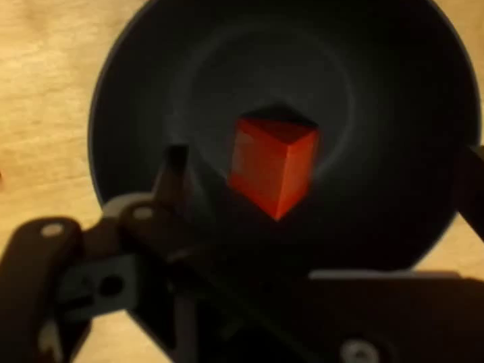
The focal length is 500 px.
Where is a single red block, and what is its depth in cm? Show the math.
Location: (272, 167)
Opposite edges: (265, 212), (279, 121)
Size in pixels = sqrt((279 - 265)**2 + (212 - 121)**2) = 92 px
Actual size ~ 5.0 cm
Distance = focal length * actual size / size in pixels = 500 * 5.0 / 92 = 27.2 cm
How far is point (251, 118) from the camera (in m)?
0.27
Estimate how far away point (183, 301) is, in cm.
9.4
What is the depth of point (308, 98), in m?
0.27
